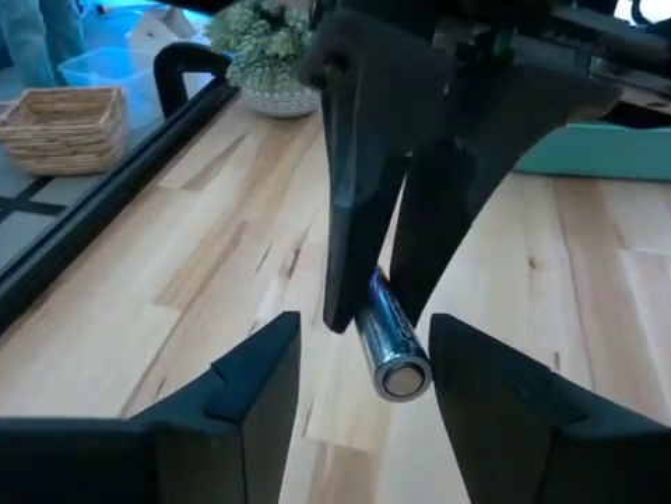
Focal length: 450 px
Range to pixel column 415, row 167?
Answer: 13.9 centimeters
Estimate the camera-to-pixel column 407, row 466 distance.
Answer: 20.1 centimeters
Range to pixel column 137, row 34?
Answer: 227.9 centimeters
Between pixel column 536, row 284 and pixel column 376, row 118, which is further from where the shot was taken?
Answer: pixel column 536, row 284
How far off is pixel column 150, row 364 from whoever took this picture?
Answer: 24.2 centimeters
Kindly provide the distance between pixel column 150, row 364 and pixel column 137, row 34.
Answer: 251.7 centimeters
